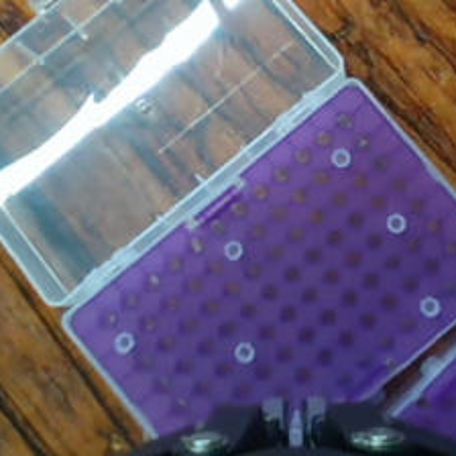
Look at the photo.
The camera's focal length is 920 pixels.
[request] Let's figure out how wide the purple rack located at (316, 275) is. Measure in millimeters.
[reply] Around 78 mm.
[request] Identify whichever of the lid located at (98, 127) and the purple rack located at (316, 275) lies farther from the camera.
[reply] The lid.
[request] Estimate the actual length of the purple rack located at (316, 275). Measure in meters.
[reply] Around 0.121 m.
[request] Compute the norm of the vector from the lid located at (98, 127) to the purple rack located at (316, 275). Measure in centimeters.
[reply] Around 10.5 cm.
